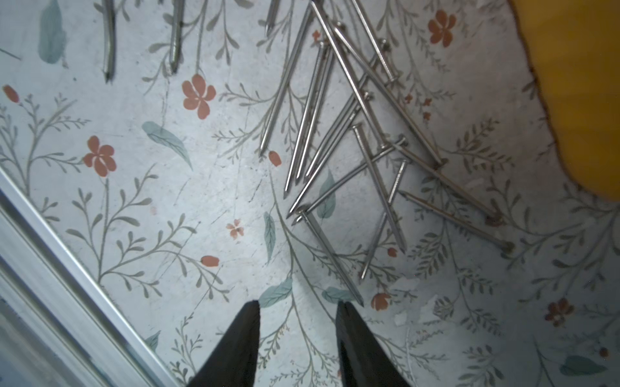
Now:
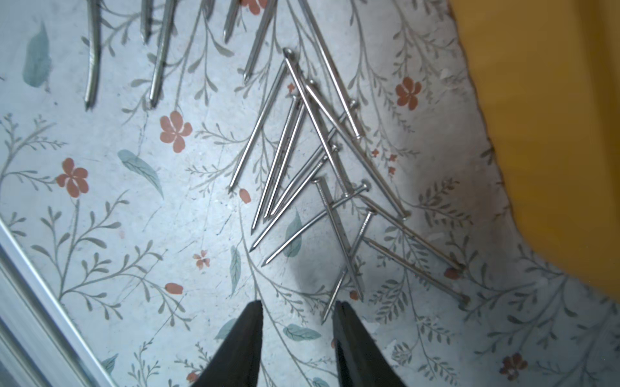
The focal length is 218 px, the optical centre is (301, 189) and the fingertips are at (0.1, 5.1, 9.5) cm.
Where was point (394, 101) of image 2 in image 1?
[427, 39]
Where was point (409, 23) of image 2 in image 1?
out of view
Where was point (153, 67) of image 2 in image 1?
[170, 29]
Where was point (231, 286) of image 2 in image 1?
[266, 253]
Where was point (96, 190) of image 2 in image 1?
[124, 166]
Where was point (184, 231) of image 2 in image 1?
[216, 201]
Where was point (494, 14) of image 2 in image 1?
out of view
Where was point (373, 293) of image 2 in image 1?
[412, 248]
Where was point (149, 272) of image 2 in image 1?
[183, 247]
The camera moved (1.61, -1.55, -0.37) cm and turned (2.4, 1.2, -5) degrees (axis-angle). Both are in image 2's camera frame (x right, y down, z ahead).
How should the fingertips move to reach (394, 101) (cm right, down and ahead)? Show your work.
In image 1: (427, 39)
Lens distortion: small, but non-square pixels can throw off triangulation
Depth ≈ 11.4 cm
Right of the camera ≈ 4.9 cm
Down from the camera ≈ -4.3 cm
From the fingertips = (right, down, depth) - fingertips = (4.9, -4.3, 11.4) - (0.1, 5.1, 9.5) = (4.8, -9.4, 1.9) cm
Between the fingers? no
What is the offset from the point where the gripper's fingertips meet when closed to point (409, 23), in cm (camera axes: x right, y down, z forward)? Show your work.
In image 1: out of view, so can't triangulate
Depth ≈ 10.8 cm
Right of the camera ≈ 5.4 cm
Down from the camera ≈ -7.7 cm
From the fingertips = (right, down, depth) - fingertips = (5.4, -7.7, 10.8) - (0.1, 5.1, 9.5) = (5.3, -12.8, 1.3) cm
Between the fingers? no
